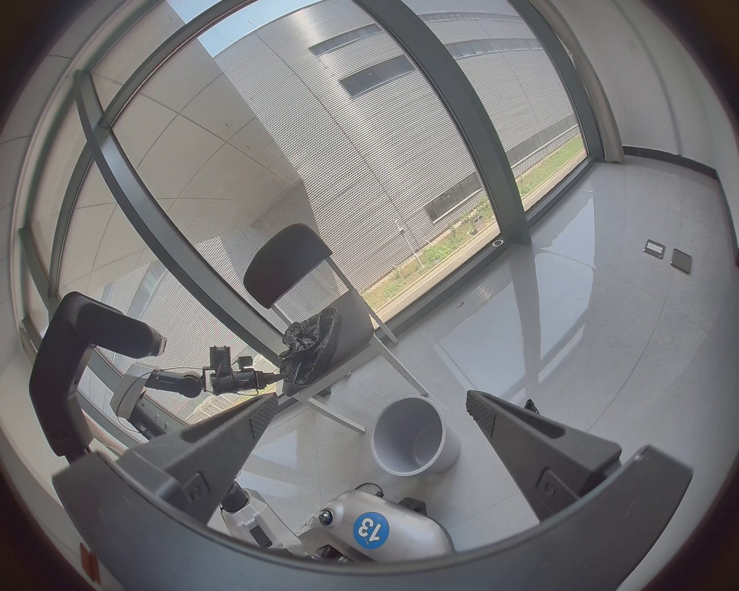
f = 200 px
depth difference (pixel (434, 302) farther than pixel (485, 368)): 39.8 cm
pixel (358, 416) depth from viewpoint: 85.2 cm
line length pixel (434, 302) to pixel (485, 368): 47.6 cm
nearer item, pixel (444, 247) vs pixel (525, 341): pixel (525, 341)
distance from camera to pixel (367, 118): 71.1 cm
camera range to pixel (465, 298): 101.0 cm
